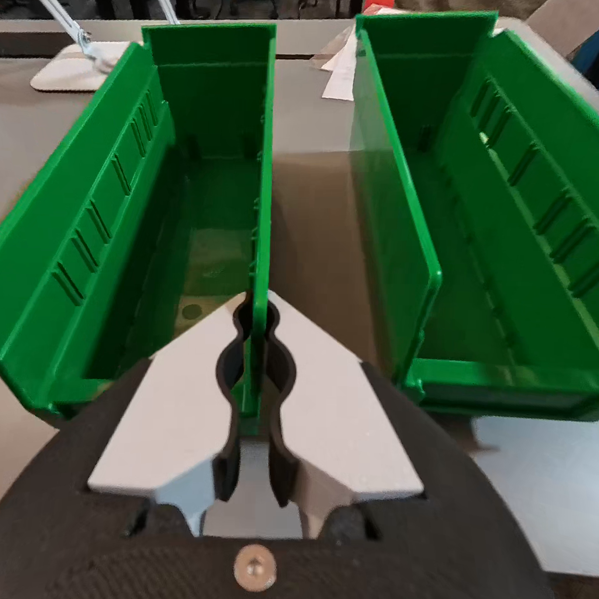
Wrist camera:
The surface at (x=143, y=3) or the surface at (x=96, y=437): which one is nearer the camera?
the surface at (x=96, y=437)
Which is nearer in depth, the surface at (x=410, y=2) or the surface at (x=523, y=470)?
the surface at (x=523, y=470)
how far apart the surface at (x=410, y=2) and the surface at (x=420, y=165)
[cm]
388.9 cm
Please tell me the depth of the surface at (x=420, y=165) as seen from the camera. [cm]
35.8 cm
Say which is nearer to the lens: the surface at (x=597, y=139) or the surface at (x=406, y=35).
the surface at (x=597, y=139)
